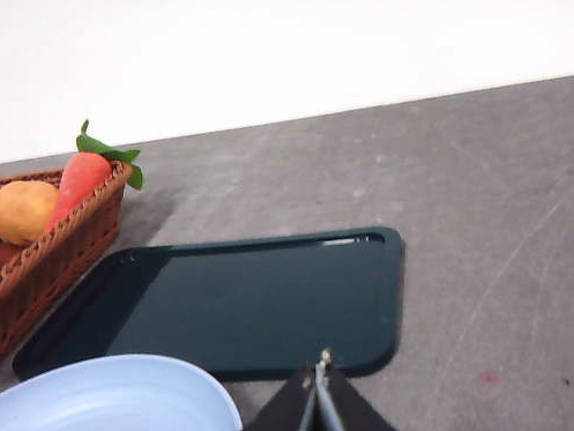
the plate located at (128, 415) side relative to gripper (left/right):
left
the plate located at (128, 415) forward separation from the jaw tips along the tool axis (metres):
0.152
